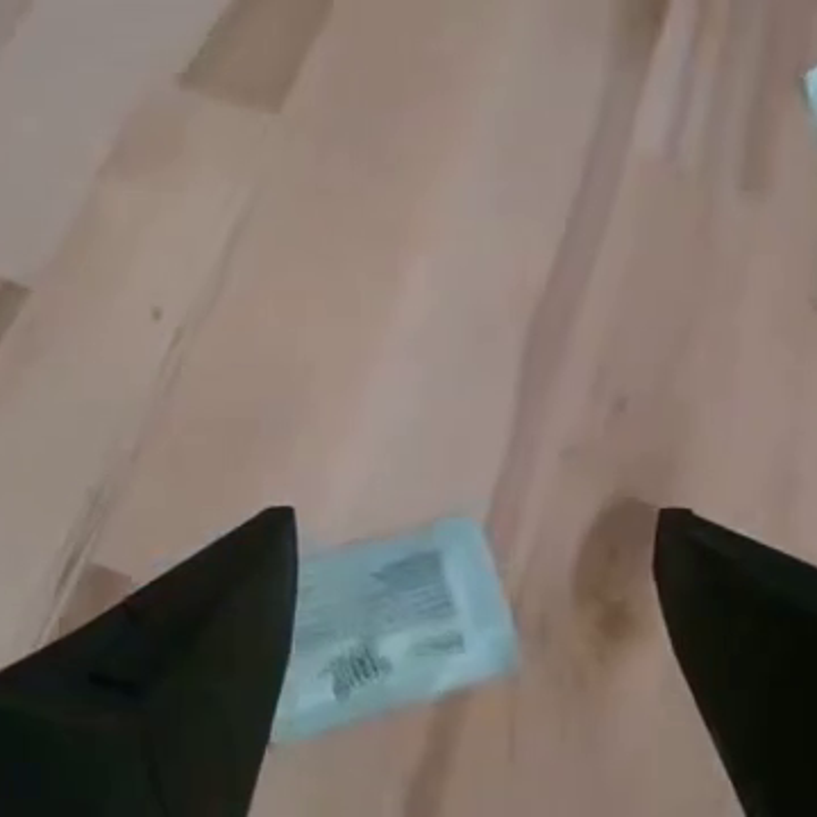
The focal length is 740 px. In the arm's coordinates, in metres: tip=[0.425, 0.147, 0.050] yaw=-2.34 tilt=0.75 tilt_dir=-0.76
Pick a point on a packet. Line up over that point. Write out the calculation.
Packet: pixel (386, 622)
Spot straight below the gripper: (471, 588)
Error right in the picture ≈ -0.018 m
Error up in the picture ≈ -0.007 m
Picture right, in the arm's axes = (cos(yaw), sin(yaw)) = (cos(-2.34), sin(-2.34)) = (-0.696, -0.718)
Picture up, in the arm's axes = (-sin(yaw), cos(yaw)) = (0.718, -0.696)
Move = error right × picture right + error up × picture up = -0.018 × (-0.696, -0.718) + (-0.007) × (0.718, -0.696) = (0.008, 0.018) m
Target = tip + move = (0.425, 0.147) + (0.008, 0.018) = (0.433, 0.165) m
Distance to move = √(0.008² + 0.018²) = 0.01970 m
Lined up already (within 0.02 m)? 0.01970 < 0.02, so yes
